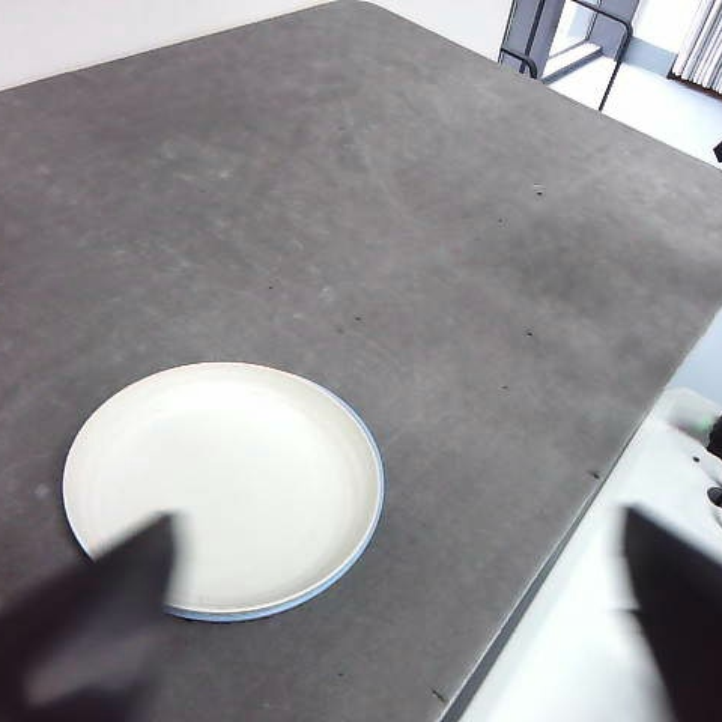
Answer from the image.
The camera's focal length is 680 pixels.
[request] The white plate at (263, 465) is how far from the camera?
[reply] ~49.6 centimetres.
[request] L/R offset to the white plate from the tips?
[reply] 10.1 centimetres left.
